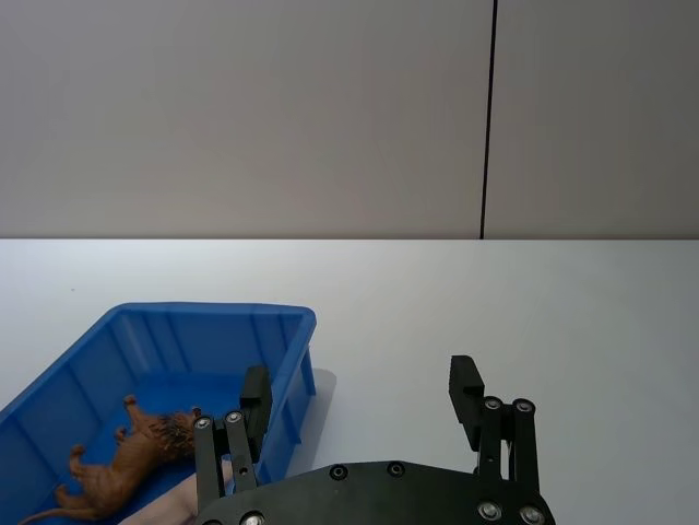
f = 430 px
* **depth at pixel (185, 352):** 36.7 centimeters
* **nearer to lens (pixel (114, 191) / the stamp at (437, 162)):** no stamp in view
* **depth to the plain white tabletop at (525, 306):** 42.4 centimeters
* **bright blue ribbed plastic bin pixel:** (164, 362)
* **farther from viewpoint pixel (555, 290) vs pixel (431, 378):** pixel (555, 290)
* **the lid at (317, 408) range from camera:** can't see any lid
